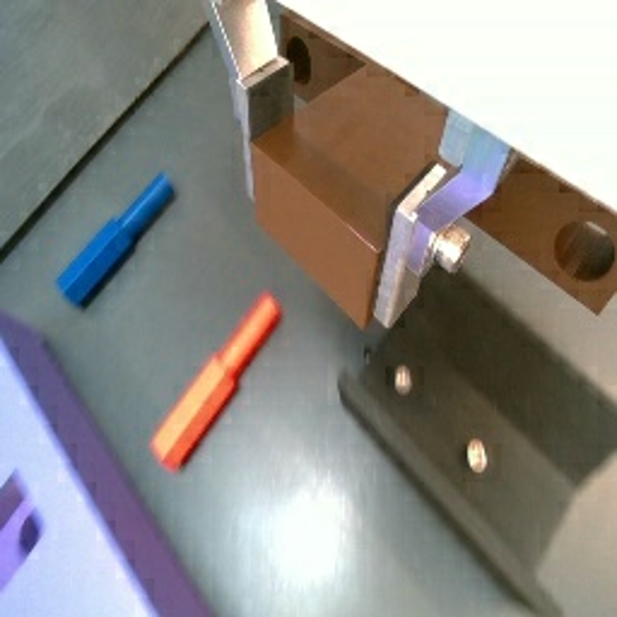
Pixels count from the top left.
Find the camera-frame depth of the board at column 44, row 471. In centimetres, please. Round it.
20 cm.
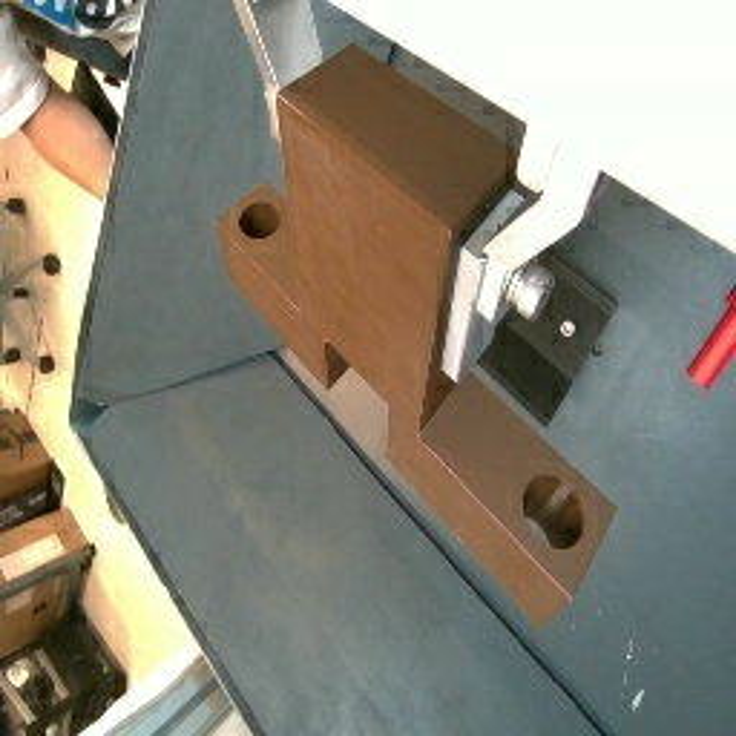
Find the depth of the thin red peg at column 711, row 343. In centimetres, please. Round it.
32 cm.
